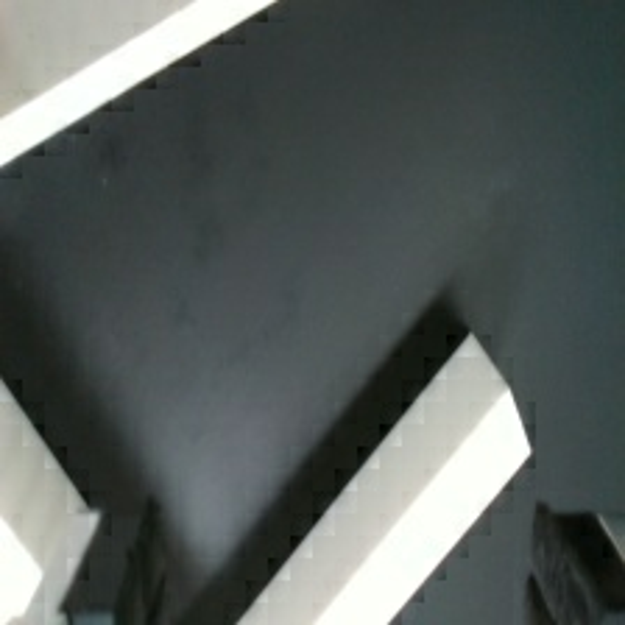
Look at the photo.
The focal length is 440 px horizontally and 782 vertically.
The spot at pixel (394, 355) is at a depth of 18.6 centimeters.
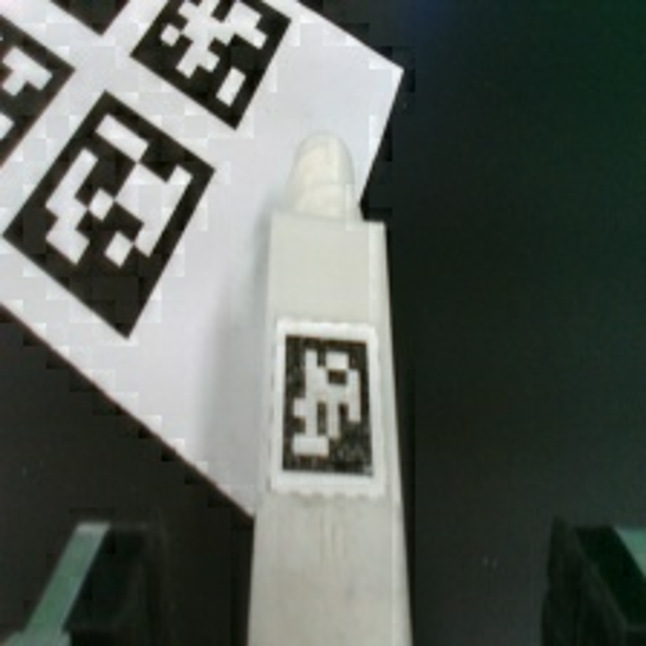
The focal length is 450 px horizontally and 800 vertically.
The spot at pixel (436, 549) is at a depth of 12.6 centimeters.
